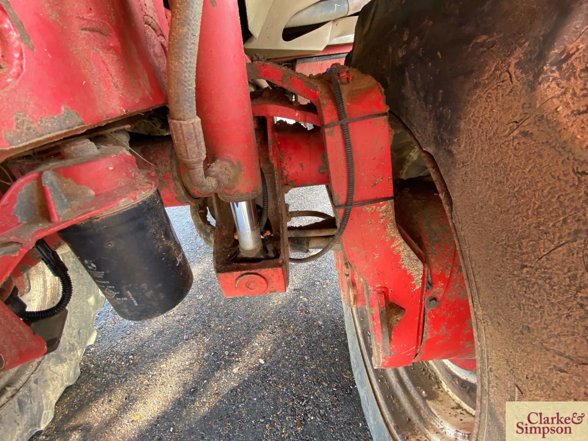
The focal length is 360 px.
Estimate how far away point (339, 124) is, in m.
0.560
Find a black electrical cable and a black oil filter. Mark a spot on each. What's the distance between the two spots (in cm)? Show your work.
Black electrical cable: at (350, 172), depth ≈ 57.8 cm
Black oil filter: at (134, 257), depth ≈ 44.7 cm
Gap across the image ≈ 31.1 cm
Depth gap = 57.8 - 44.7 = 13.1 cm
Straight-line distance = √(gap across the image² + depth gap²) = √(31.1² + 13.1²) = 33.7 cm
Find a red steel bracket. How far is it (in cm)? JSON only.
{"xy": [375, 223], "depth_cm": 61.3}
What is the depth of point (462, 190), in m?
0.432
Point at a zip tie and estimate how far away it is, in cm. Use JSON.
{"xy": [352, 120], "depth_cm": 55.6}
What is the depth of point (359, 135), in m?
0.564
